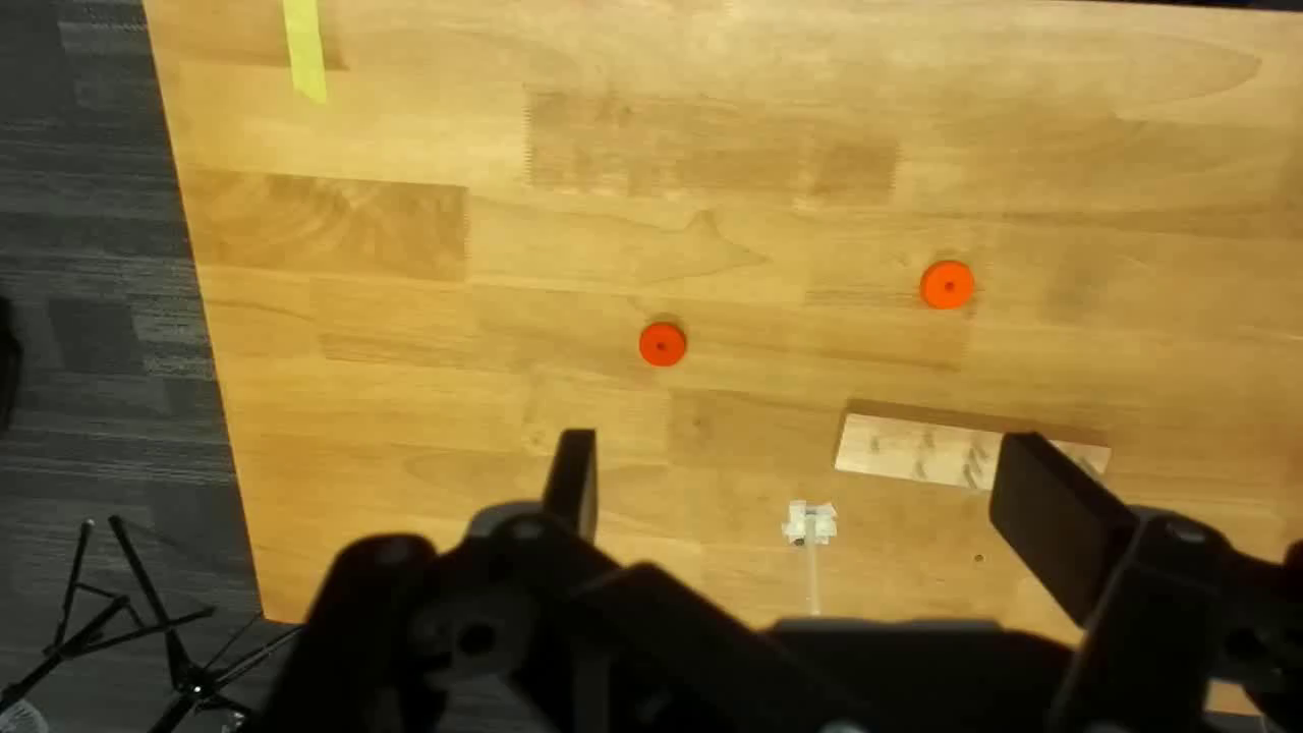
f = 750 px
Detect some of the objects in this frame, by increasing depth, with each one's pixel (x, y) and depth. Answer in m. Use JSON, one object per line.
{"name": "yellow tape strip", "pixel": [305, 50], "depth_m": 0.543}
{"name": "orange round disc", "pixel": [947, 284], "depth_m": 0.564}
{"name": "orange round disc", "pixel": [661, 343], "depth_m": 0.601}
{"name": "wooden peg board", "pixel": [952, 454], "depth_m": 0.622}
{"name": "white tape piece", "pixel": [824, 516], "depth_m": 0.661}
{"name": "black metal tripod", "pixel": [196, 687], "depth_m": 1.511}
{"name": "black metal tripod", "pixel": [89, 639], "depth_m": 1.648}

